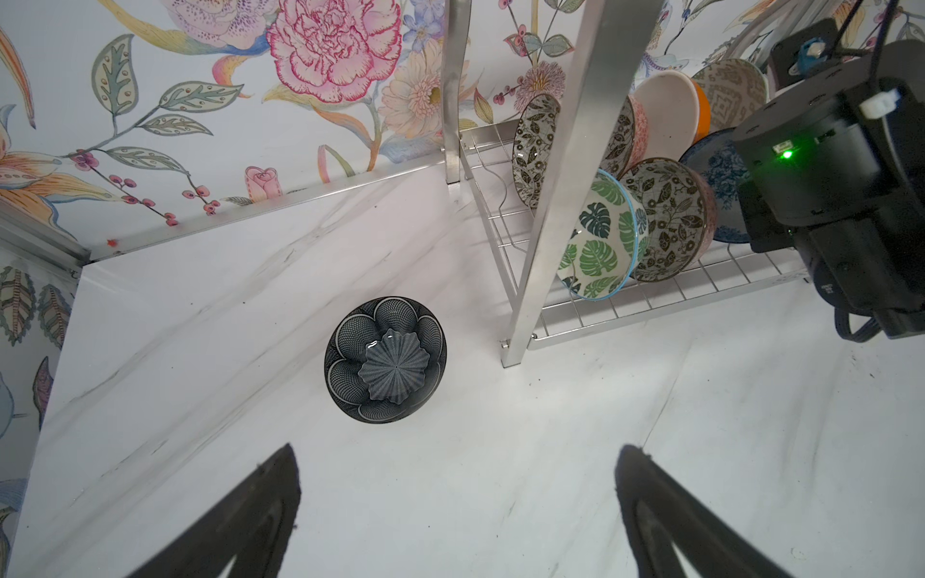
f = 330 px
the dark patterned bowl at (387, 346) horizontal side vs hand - left
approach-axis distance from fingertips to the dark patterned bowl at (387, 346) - 21.8 centimetres
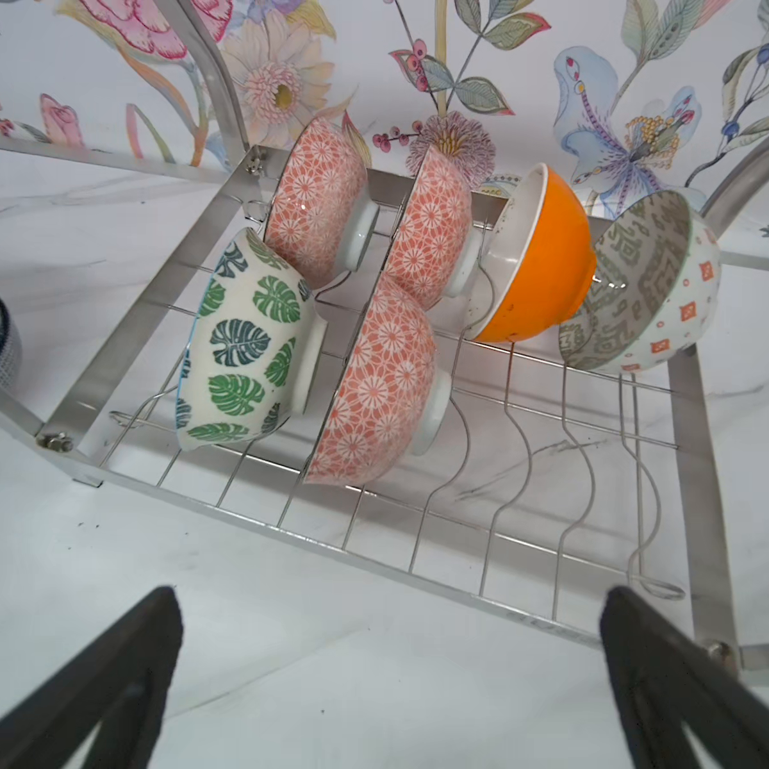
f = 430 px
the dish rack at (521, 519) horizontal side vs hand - right
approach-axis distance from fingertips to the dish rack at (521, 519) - 15.4 centimetres
